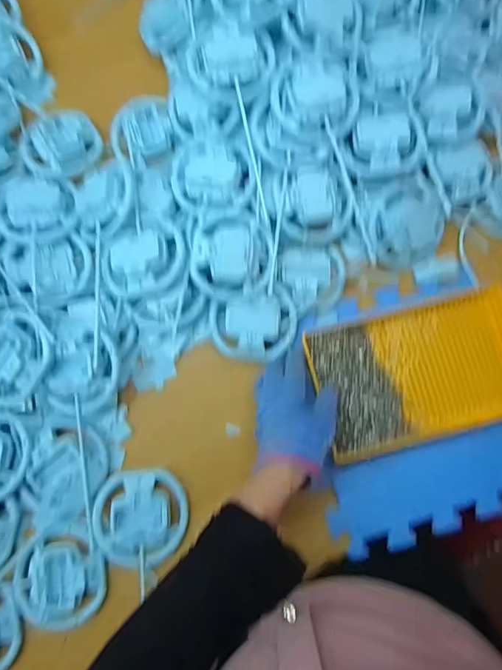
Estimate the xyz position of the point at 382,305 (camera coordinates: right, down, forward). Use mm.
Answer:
(165, -38, 568)

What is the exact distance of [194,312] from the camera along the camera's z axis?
1.800 ft

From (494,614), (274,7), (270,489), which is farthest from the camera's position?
(494,614)

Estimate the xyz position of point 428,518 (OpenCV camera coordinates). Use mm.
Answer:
(210, 215, 559)

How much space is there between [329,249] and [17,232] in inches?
15.11

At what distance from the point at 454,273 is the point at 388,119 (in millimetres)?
207

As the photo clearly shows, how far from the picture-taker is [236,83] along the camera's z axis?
504 millimetres

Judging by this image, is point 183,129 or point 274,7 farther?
point 183,129

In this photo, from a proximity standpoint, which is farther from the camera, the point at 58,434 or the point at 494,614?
the point at 494,614

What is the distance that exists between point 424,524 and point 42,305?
1.695 ft

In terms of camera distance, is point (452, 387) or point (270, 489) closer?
point (270, 489)

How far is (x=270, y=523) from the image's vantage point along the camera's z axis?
411 millimetres

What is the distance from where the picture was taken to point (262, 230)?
0.527 metres

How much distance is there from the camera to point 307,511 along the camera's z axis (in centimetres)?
54.1

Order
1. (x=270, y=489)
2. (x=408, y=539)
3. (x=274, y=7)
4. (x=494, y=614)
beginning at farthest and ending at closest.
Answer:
(x=494, y=614), (x=408, y=539), (x=274, y=7), (x=270, y=489)

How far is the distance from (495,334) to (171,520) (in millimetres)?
440

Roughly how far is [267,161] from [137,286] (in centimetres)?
21.6

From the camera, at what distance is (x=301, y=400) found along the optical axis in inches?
19.40

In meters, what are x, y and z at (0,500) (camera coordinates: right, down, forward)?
(-0.279, 0.182, 0.518)

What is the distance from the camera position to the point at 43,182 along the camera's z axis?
1.746 ft

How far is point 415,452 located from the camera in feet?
1.830

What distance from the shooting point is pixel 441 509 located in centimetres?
55.7

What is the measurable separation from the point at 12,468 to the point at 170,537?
7.62 inches
